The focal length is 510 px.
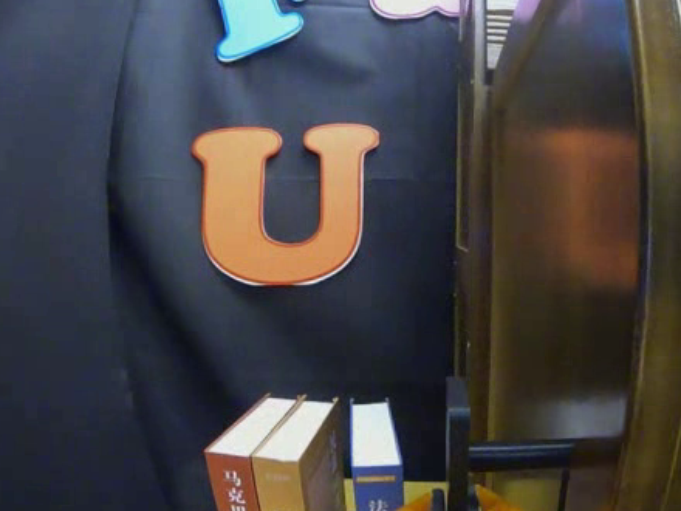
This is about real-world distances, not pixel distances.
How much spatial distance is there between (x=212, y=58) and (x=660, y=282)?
0.878 meters

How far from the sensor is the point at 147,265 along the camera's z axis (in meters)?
0.820

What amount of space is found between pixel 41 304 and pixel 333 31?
0.694 metres

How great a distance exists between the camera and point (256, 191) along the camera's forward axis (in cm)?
81.4

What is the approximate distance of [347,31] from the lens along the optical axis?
806 mm

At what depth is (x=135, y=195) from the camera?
81.1 cm

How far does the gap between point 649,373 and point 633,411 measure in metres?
0.015

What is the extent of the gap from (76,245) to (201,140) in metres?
0.288

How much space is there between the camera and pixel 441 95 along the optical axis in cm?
78.9

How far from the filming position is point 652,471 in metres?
0.131

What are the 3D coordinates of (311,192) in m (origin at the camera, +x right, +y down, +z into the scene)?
(-0.050, -0.117, 0.817)

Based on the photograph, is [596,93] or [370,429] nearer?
[596,93]

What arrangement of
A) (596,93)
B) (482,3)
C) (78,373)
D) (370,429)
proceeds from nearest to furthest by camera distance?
(596,93) < (482,3) < (370,429) < (78,373)

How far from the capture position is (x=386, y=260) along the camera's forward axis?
80.2 cm

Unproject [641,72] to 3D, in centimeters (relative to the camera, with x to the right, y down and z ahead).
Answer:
(9.3, -7.0, 12.8)

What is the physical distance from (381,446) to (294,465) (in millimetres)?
73

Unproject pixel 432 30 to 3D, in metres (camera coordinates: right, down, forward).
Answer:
(0.140, -0.455, 0.785)

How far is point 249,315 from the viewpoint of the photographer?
2.690 ft

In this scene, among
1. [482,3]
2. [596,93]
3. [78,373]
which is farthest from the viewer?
[78,373]

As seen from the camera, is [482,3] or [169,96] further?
[169,96]

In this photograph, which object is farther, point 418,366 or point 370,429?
point 418,366

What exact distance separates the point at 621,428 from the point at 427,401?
706 mm

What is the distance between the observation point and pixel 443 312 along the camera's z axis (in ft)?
2.615
